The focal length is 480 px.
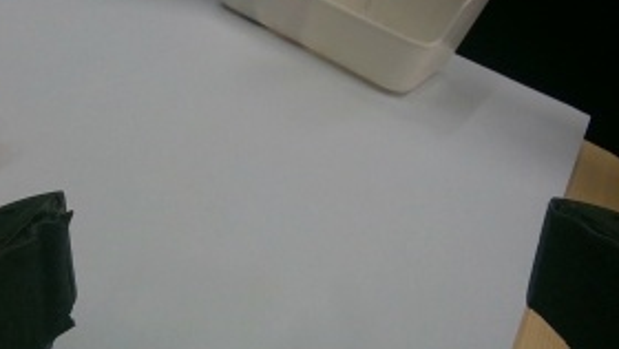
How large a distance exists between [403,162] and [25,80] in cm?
25.4

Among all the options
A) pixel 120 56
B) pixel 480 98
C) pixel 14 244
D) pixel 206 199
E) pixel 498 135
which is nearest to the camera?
pixel 14 244

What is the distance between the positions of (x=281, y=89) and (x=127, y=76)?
0.382 feet

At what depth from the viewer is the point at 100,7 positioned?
0.40 m

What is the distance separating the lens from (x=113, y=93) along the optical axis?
301 millimetres

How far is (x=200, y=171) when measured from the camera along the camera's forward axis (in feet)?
0.88

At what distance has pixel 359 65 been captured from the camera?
1.402 ft

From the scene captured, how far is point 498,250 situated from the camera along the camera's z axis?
299 millimetres

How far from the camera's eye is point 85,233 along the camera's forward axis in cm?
20.7

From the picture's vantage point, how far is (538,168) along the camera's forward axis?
0.41 meters

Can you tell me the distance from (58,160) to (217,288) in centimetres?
11.1

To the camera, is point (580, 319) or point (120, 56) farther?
point (120, 56)

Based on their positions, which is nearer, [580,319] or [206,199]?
[580,319]

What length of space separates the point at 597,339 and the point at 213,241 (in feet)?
0.58

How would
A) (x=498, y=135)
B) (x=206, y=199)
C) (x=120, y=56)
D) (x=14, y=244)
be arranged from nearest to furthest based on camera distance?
1. (x=14, y=244)
2. (x=206, y=199)
3. (x=120, y=56)
4. (x=498, y=135)

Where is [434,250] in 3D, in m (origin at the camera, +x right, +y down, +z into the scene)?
(0.070, 0.044, 0.280)

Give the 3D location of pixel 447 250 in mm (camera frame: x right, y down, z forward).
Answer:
(78, 44, 284)

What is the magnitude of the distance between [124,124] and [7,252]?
23.2cm

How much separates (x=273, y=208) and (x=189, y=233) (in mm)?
53

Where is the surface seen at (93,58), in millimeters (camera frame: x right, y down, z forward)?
(-152, -82, 327)

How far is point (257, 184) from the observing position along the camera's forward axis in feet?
0.90

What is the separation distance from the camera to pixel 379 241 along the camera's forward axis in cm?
27.0

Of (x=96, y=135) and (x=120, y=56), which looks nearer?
(x=96, y=135)
